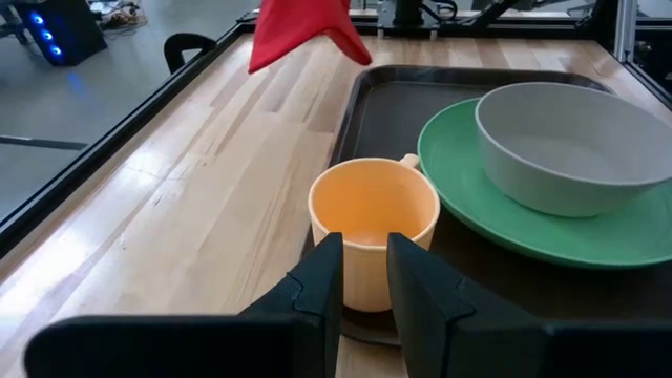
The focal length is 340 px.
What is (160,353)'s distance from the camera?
3.5 cm

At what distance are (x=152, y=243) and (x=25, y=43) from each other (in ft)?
13.26

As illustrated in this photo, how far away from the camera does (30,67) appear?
286.5 centimetres

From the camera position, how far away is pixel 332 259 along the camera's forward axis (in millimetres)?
86

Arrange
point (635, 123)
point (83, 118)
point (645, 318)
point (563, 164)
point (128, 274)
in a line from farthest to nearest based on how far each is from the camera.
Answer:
1. point (83, 118)
2. point (563, 164)
3. point (635, 123)
4. point (128, 274)
5. point (645, 318)

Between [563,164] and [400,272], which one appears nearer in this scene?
[400,272]

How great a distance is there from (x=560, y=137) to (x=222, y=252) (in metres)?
0.38

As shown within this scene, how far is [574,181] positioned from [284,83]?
44.7 centimetres

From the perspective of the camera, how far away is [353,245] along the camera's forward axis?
0.642ft

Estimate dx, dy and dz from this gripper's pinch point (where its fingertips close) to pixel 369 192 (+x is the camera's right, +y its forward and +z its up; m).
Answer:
(0.014, 0.158, 0.019)

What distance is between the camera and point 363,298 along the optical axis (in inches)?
9.27

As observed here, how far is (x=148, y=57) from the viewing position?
2940mm

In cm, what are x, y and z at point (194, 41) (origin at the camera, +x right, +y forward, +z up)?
(-26.9, 63.2, 28.2)

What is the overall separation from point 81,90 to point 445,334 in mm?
3224

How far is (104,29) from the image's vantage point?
3376 millimetres

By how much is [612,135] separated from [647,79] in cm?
29.6

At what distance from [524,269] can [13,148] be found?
2.69 metres

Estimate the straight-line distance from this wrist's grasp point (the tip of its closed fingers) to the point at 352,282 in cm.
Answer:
12.2

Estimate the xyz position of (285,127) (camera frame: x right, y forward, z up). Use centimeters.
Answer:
(-7.3, 46.4, 8.8)

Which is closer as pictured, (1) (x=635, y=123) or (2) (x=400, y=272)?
(2) (x=400, y=272)

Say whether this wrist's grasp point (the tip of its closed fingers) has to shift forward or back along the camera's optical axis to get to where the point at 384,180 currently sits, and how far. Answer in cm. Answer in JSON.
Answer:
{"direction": "forward", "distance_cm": 15.0}

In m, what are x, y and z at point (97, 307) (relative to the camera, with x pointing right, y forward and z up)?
(-0.198, 0.275, -0.094)

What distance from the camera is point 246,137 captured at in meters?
0.45

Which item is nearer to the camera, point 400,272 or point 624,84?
point 400,272

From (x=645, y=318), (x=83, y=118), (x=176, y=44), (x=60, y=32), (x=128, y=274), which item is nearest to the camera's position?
(x=645, y=318)

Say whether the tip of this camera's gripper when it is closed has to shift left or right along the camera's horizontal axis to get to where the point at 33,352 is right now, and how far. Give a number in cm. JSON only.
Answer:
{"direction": "left", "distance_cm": 4.2}

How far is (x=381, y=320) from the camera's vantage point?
252 mm
